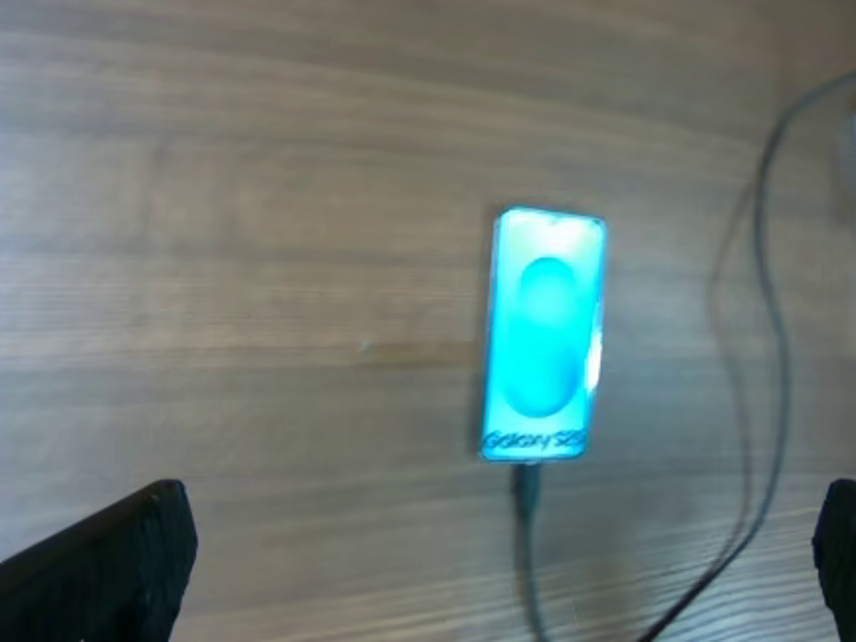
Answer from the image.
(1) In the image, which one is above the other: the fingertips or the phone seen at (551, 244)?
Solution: the phone seen at (551, 244)
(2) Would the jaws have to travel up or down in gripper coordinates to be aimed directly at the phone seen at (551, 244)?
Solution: down
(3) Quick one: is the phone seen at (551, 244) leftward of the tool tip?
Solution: no
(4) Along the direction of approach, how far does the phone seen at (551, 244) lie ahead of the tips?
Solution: 11 inches
